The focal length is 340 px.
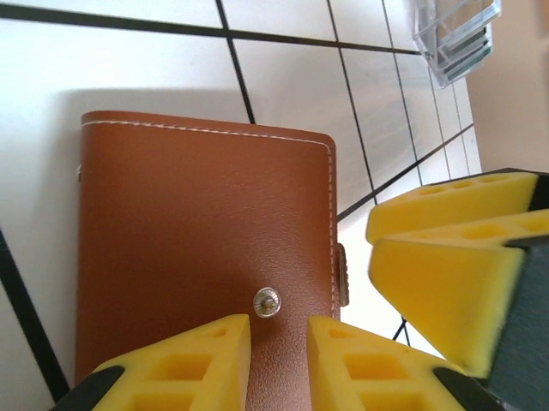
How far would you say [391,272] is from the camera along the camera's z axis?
9.7 centimetres

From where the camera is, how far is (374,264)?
102 millimetres

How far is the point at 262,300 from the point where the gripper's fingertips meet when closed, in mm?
10

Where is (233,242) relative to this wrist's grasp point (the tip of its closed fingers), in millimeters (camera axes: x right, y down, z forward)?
(-12, -24, 1)

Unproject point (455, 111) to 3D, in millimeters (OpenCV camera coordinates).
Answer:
(233, -123, 431)

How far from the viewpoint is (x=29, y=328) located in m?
0.082

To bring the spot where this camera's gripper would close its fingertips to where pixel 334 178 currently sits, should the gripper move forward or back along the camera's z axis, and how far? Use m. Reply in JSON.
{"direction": "forward", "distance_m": 0.018}

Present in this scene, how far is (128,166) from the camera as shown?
0.086 metres

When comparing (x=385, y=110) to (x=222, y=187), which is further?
(x=385, y=110)

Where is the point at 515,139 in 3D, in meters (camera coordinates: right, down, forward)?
(0.392, -0.109, 0.543)

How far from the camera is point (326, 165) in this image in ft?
0.358

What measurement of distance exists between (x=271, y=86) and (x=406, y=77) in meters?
0.197

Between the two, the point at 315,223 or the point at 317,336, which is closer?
the point at 317,336

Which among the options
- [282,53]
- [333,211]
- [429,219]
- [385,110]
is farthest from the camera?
[385,110]

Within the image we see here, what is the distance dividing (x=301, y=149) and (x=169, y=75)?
55mm

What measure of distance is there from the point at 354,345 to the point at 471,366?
0.104ft

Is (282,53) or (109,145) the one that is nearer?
(109,145)

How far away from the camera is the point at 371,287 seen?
0.710 feet

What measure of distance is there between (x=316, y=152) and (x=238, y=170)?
0.027 metres

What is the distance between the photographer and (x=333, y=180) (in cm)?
11.1

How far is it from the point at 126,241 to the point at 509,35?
2.094 ft

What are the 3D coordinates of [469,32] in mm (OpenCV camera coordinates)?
(192, -171, 327)

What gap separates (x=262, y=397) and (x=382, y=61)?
0.841 feet

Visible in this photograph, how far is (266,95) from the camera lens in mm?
157

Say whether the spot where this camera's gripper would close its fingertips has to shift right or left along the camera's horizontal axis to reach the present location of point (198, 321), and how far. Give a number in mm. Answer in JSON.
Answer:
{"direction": "left", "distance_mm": 21}

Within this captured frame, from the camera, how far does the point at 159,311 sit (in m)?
0.086

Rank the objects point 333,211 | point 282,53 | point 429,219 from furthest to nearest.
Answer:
point 282,53 → point 429,219 → point 333,211
